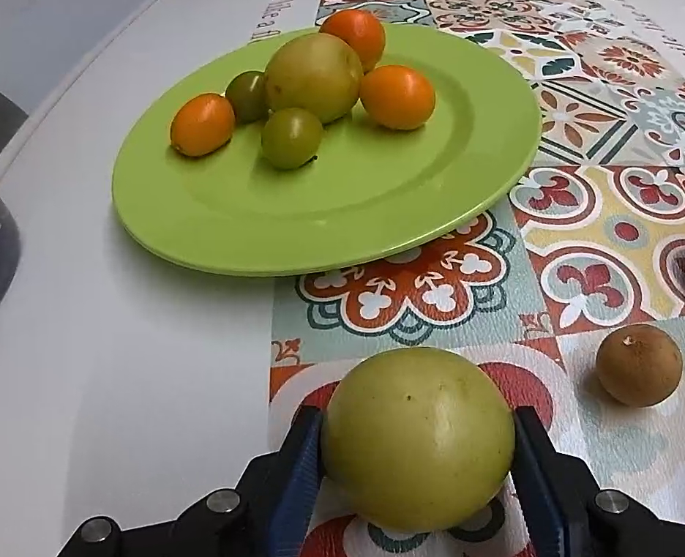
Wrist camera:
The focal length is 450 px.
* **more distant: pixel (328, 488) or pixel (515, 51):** pixel (515, 51)
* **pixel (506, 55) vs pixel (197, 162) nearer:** pixel (197, 162)
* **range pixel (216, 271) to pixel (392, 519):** 10 cm
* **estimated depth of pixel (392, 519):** 9 cm
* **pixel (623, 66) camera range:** 26 cm
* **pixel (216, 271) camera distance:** 16 cm
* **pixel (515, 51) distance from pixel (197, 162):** 23 cm
